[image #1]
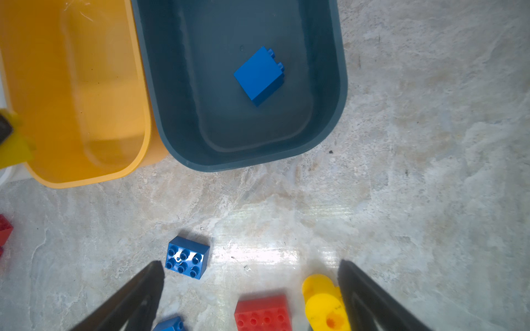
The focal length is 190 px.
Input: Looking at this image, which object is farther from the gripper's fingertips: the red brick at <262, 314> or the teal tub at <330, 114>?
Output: red brick
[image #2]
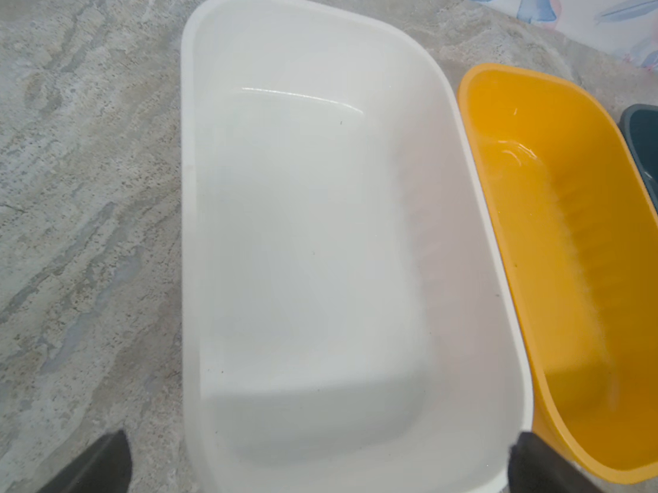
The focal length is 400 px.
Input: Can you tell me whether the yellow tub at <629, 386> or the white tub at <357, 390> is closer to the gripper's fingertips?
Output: white tub
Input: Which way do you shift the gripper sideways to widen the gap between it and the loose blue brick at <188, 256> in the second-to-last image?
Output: right
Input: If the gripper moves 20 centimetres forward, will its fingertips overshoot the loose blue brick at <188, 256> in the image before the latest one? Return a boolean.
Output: true
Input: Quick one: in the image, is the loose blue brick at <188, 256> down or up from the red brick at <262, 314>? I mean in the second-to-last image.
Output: up
